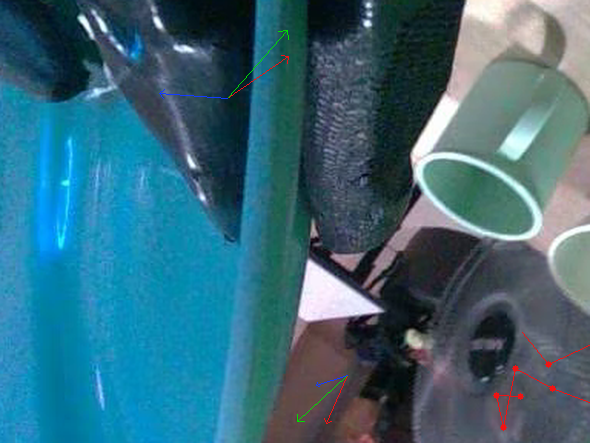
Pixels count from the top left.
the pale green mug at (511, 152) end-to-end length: 11.2 cm
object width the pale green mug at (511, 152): 7.4 cm
